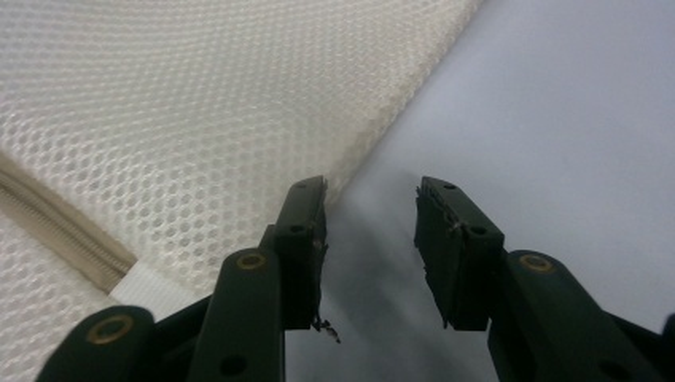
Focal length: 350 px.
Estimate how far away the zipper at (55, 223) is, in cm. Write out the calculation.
Physical span ≈ 1.5 cm
Edge pixels: (42, 241), (69, 206)
Span in the image = √((69 − 42)² + (241 − 206)²) = 44 px
Distance = focal length × physical span / span in the image = 350 × 1.5 / 44 = 11.9 cm
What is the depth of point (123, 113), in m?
0.137
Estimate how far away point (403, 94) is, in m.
0.144
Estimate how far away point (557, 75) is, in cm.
15.4
